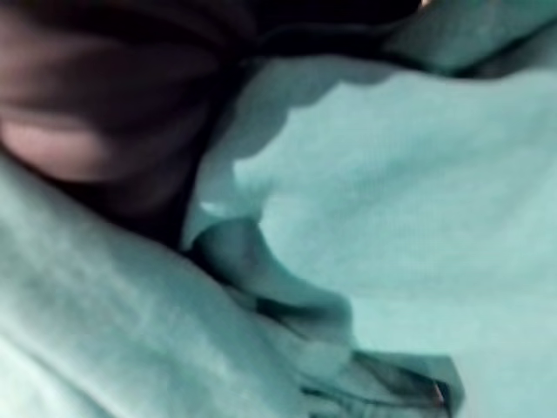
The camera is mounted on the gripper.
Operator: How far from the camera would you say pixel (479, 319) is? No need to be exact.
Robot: 7 centimeters
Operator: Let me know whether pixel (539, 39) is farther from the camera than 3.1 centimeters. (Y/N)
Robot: Y
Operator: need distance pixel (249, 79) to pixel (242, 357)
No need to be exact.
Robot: 7 centimeters
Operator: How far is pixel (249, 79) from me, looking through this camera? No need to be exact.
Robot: 6 centimeters
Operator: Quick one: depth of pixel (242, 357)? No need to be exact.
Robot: 7 centimeters
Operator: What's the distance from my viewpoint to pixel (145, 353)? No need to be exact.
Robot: 6 centimeters
